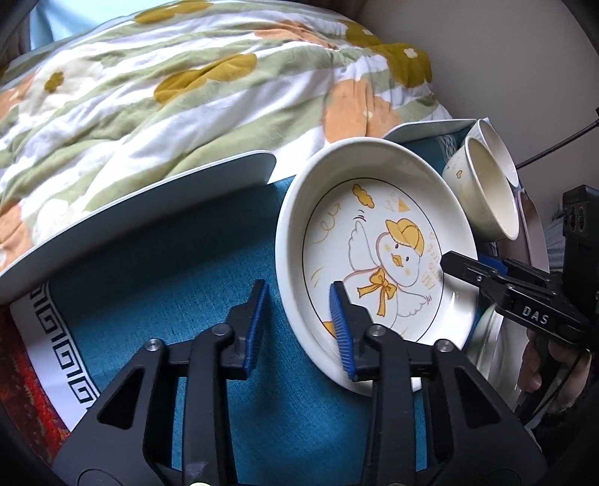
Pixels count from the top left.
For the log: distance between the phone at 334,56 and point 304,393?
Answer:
No phone in view, so I can't say.
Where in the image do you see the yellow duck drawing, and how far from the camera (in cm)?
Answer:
389,247, 15.6 centimeters
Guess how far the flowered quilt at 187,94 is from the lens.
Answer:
29.7 centimeters
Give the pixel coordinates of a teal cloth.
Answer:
169,284
